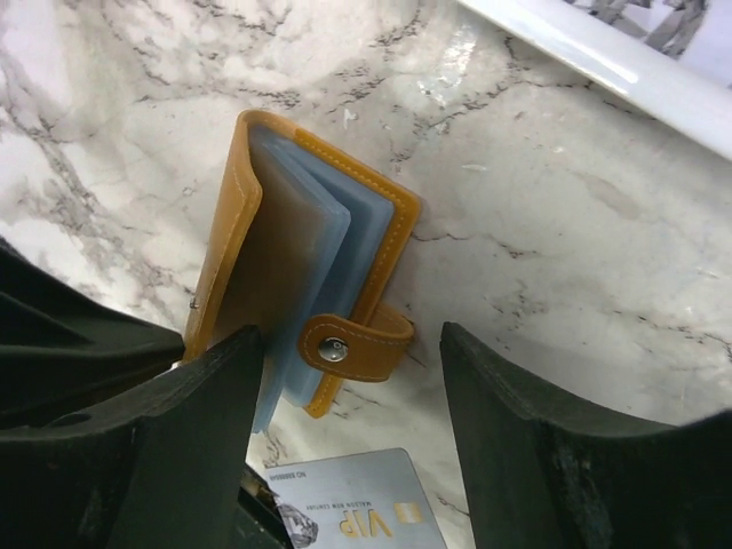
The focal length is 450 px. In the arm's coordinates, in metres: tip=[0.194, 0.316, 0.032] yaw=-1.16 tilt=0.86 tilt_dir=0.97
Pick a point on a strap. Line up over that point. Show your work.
Strap: pixel (374, 345)
Going straight down, the gripper lands at: (350, 336)
Gap right in the image ≈ 0.010 m
Gap up in the image ≈ -0.001 m
Image right, in the arm's axes = (cos(yaw), sin(yaw)) = (cos(-1.16), sin(-1.16)) = (0.399, -0.917)
Image up, in the arm's axes = (-sin(yaw), cos(yaw)) = (0.917, 0.399)
Move = gap right × image right + gap up × image up = 0.010 × (0.399, -0.917) + (-0.001) × (0.917, 0.399) = (0.003, -0.010) m
Target = tip + move = (0.194, 0.316) + (0.003, -0.010) = (0.197, 0.306) m
Distance to move = √(0.003² + (-0.010)²) = 0.010 m
Lined up before the move (within 0.02 m)? 0.010 < 0.02, so yes
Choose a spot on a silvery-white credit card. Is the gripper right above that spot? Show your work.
Silvery-white credit card: pixel (359, 502)
Going straight down, the gripper lands at: (350, 336)
Gap right in the image ≈ -0.013 m
Gap up in the image ≈ -0.082 m
Image right, in the arm's axes = (cos(yaw), sin(yaw)) = (cos(-1.16), sin(-1.16)) = (0.399, -0.917)
Image up, in the arm's axes = (-sin(yaw), cos(yaw)) = (0.917, 0.399)
Move = gap right × image right + gap up × image up = -0.013 × (0.399, -0.917) + (-0.082) × (0.917, 0.399) = (-0.080, -0.021) m
Target = tip + move = (0.194, 0.316) + (-0.080, -0.021) = (0.114, 0.295) m
Distance to move = √((-0.080)² + (-0.021)²) = 0.083 m
Lined up (within 0.02 m)? 0.083 ≥ 0.02, so no
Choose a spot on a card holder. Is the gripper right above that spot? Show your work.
Card holder: pixel (311, 229)
Going straight down, the gripper lands at: (350, 336)
Gap right in the image ≈ 0.002 m
Gap up in the image ≈ 0.036 m
Image right, in the arm's axes = (cos(yaw), sin(yaw)) = (cos(-1.16), sin(-1.16)) = (0.399, -0.917)
Image up, in the arm's axes = (-sin(yaw), cos(yaw)) = (0.917, 0.399)
Move = gap right × image right + gap up × image up = 0.002 × (0.399, -0.917) + 0.036 × (0.917, 0.399) = (0.034, 0.013) m
Target = tip + move = (0.194, 0.316) + (0.034, 0.013) = (0.228, 0.329) m
Distance to move = √(0.034² + 0.013²) = 0.036 m
Lined up (within 0.02 m)? 0.036 ≥ 0.02, so no
